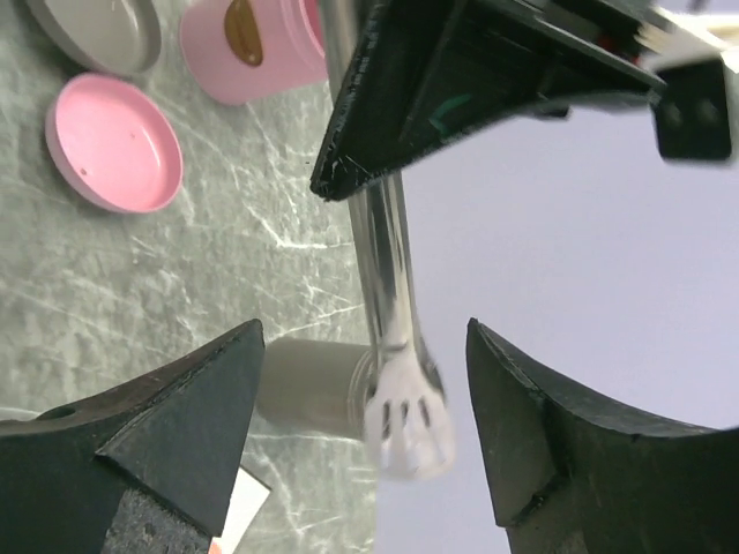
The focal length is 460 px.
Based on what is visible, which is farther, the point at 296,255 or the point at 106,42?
the point at 296,255

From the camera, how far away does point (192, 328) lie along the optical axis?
459 millimetres

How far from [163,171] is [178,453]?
0.386m

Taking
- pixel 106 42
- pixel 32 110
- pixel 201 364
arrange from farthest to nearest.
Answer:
pixel 106 42 → pixel 32 110 → pixel 201 364

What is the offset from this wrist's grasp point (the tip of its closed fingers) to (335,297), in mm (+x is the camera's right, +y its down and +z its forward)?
(-57, 15, 520)

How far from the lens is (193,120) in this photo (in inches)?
18.16

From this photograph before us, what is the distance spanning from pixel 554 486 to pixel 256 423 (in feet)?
1.689

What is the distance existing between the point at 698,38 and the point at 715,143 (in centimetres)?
4.2

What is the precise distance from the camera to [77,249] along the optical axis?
36.7cm

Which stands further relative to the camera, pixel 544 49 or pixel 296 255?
pixel 296 255

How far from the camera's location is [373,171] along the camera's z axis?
0.164 metres

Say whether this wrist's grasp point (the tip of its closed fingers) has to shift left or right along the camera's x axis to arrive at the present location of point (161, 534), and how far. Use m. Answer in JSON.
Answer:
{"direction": "left", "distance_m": 0.035}

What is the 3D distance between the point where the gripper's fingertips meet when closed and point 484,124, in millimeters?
84

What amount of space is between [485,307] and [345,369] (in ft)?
1.019

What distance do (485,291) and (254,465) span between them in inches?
16.22

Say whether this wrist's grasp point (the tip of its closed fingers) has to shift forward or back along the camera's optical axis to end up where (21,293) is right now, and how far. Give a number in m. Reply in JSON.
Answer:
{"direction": "forward", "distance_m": 0.183}

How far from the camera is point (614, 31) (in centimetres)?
15.4

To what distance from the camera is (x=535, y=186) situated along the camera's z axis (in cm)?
68.7

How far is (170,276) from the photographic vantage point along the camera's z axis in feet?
1.439

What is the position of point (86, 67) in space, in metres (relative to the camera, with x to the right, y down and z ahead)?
(-0.229, -0.162, 0.351)

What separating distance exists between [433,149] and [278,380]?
0.408 meters

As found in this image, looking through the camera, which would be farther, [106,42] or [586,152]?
[586,152]

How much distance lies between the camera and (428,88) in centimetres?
15.5

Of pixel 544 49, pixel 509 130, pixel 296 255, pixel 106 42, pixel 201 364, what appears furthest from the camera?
pixel 509 130

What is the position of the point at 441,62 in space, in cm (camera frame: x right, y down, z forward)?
(2.1, -7.1, 15.1)

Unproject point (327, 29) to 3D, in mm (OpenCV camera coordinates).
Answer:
(-18, -88, 161)

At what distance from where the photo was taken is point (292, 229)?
590mm
